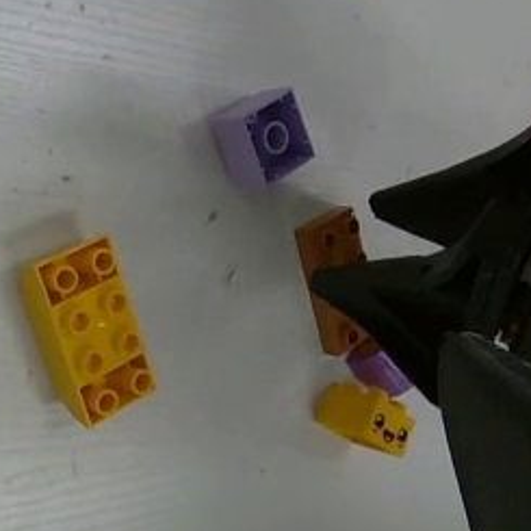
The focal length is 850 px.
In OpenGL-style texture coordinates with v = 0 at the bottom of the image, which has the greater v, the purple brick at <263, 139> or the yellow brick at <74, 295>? the purple brick
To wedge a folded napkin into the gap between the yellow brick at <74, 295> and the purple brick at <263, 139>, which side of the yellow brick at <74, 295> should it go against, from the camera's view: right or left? right
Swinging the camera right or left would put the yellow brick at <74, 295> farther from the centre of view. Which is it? right
